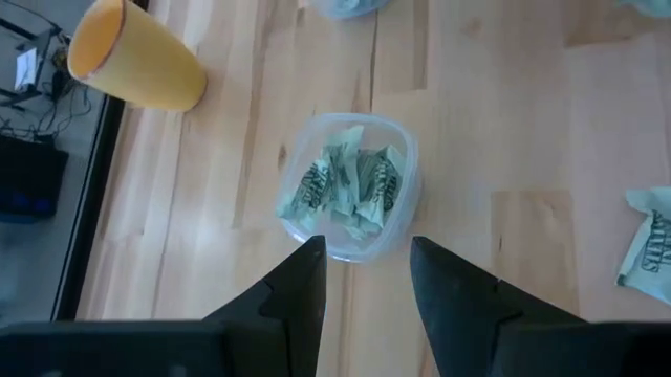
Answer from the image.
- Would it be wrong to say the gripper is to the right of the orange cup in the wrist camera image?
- no
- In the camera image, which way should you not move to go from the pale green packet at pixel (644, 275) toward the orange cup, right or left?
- right
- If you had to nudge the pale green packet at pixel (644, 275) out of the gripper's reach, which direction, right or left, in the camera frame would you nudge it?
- right
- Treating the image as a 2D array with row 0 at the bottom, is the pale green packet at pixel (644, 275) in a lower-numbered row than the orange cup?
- yes
